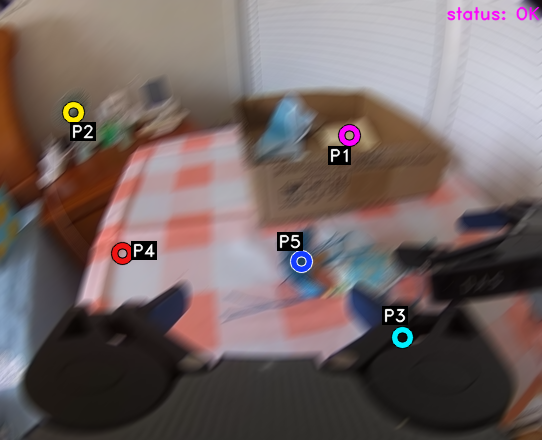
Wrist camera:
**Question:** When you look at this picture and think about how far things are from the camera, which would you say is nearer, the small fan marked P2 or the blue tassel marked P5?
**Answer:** the blue tassel

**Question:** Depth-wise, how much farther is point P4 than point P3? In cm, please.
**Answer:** 18.2 cm

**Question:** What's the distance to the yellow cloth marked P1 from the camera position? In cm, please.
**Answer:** 38.1 cm

